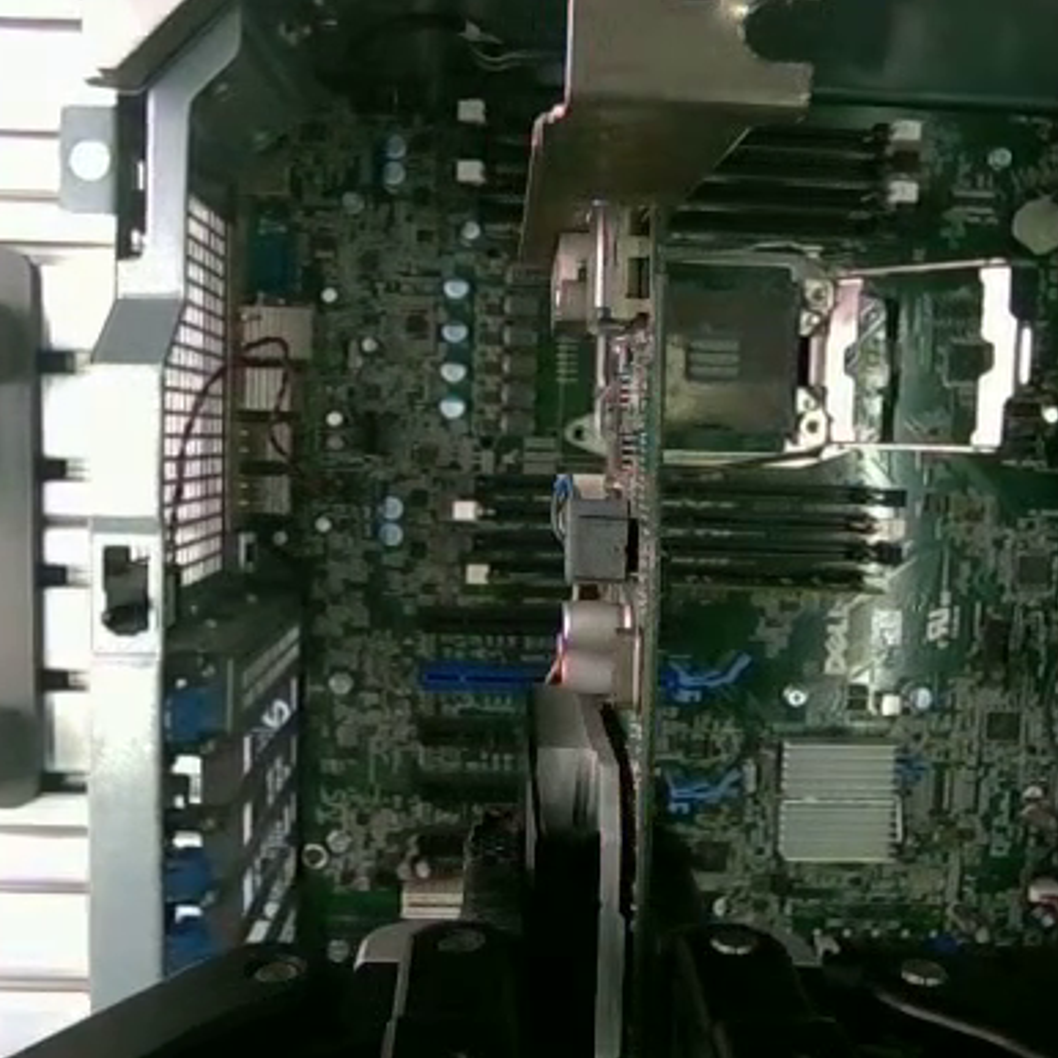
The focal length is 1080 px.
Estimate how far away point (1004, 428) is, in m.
0.340
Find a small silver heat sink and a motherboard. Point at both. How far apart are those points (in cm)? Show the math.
Small silver heat sink: pixel (837, 807), depth ≈ 39.2 cm
Motherboard: pixel (396, 549), depth ≈ 38.5 cm
Difference across the image ≈ 18.5 cm
Depth difference = 39.2 - 38.5 = 0.7 cm
Distance = √(difference across the image² + depth difference²) = √(18.5² + 0.7²) = 18.5 cm
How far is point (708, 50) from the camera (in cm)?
10.6
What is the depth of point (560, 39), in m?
0.337
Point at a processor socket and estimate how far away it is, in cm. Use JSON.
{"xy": [749, 365], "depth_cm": 38.1}
